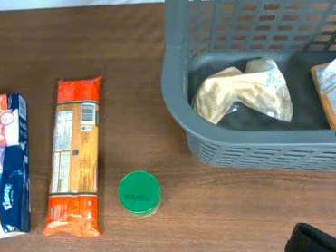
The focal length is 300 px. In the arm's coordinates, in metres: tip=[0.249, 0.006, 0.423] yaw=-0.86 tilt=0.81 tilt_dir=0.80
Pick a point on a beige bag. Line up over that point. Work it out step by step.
Beige bag: pixel (242, 89)
Going straight down, the gripper lands at: (160, 247)
Offset right in the image ~ 0.142 m
Offset up in the image ~ 0.248 m
Image right, in the arm's axes = (cos(yaw), sin(yaw)) = (cos(-0.86), sin(-0.86)) = (0.652, -0.758)
Image up, in the arm's axes = (-sin(yaw), cos(yaw)) = (0.758, 0.652)
Move = offset right * image right + offset up * image up = 0.142 * (0.652, -0.758) + 0.248 * (0.758, 0.652) = (0.281, 0.054) m
Target = tip + move = (0.249, 0.006) + (0.281, 0.054) = (0.530, 0.060) m
Length of the move = sqrt(0.281**2 + 0.054**2) = 0.286 m
Lined up before the move (within 0.02 m)? 0.286 >= 0.02, so no
